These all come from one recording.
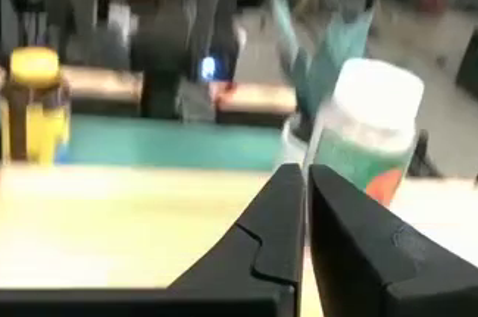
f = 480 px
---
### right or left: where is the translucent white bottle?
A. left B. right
B

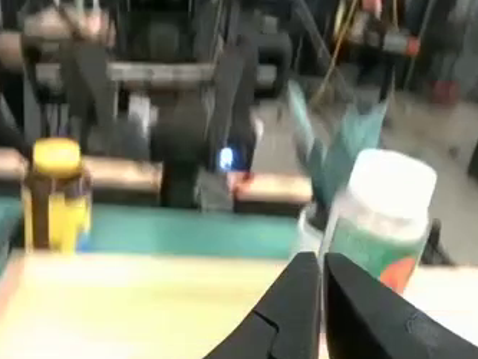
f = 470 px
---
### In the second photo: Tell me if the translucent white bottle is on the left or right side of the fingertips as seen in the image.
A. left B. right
B

